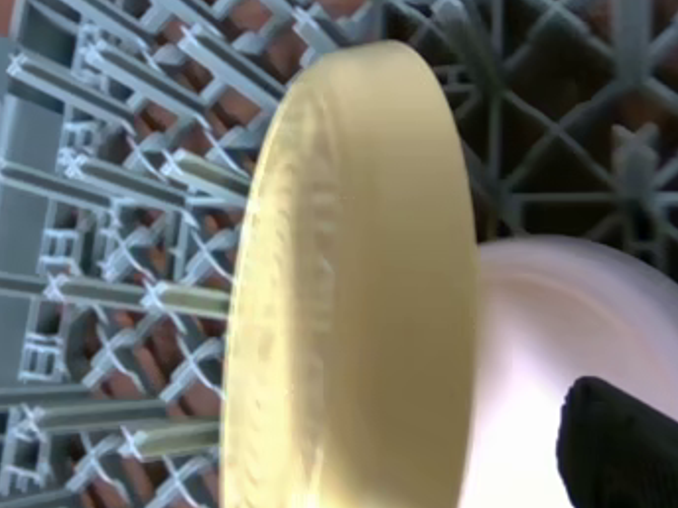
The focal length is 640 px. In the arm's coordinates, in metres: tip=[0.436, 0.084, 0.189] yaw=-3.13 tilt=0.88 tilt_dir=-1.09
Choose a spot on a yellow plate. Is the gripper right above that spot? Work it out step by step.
Yellow plate: pixel (349, 351)
Going straight down, the gripper lands at: (340, 408)
Gap right in the image: about 0.003 m
Gap up in the image: about 0.011 m
Image right, in the arm's axes = (cos(yaw), sin(yaw)) = (cos(-3.13), sin(-3.13)) = (-1.000, -0.012)
Image up, in the arm's axes = (-sin(yaw), cos(yaw)) = (0.012, -1.000)
Move = gap right * image right + gap up * image up = 0.003 * (-1.000, -0.012) + 0.011 * (0.012, -1.000) = (-0.003, -0.011) m
Target = tip + move = (0.436, 0.084) + (-0.003, -0.011) = (0.433, 0.073) m
Distance to move = sqrt((-0.003)^2 + (-0.011)^2) = 0.011 m
Lined up (within 0.02 m)? 0.011 < 0.02, so yes
